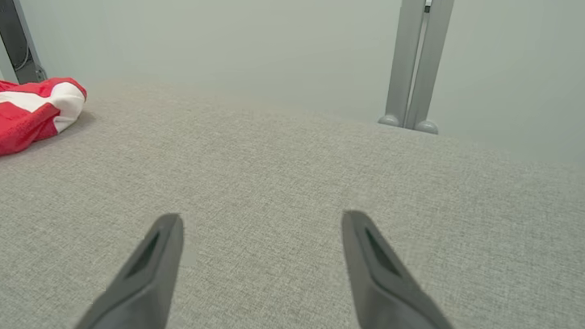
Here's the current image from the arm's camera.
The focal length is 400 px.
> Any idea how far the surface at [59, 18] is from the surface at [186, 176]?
Approx. 911 mm
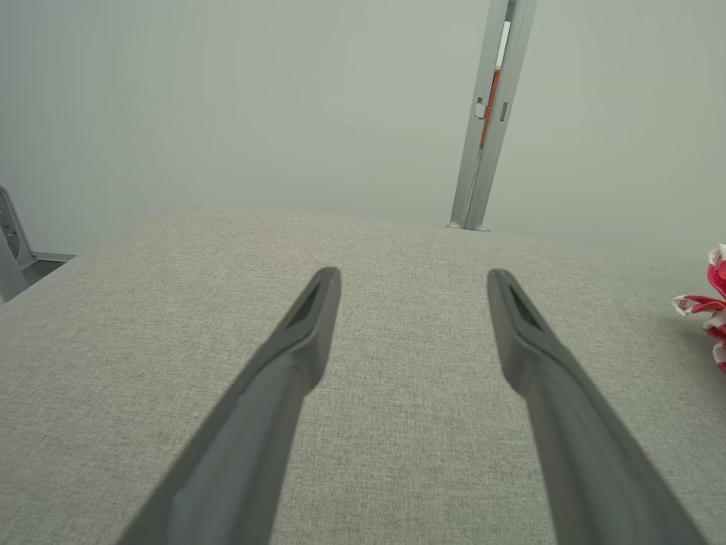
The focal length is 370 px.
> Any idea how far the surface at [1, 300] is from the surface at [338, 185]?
Approx. 624 mm
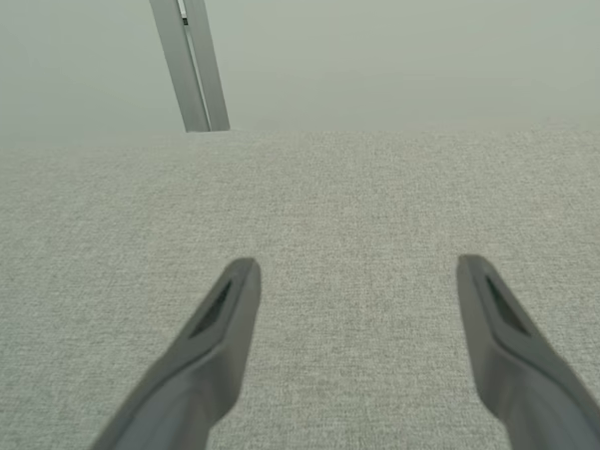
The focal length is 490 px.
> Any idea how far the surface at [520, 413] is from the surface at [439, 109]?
Approx. 761 mm
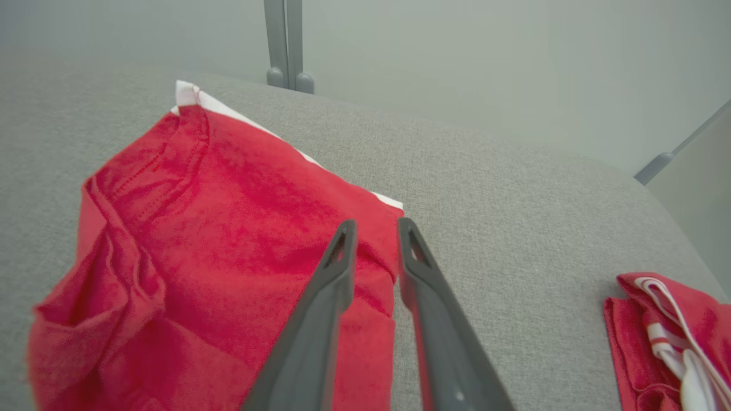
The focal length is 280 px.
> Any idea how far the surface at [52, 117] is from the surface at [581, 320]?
Approx. 473 mm
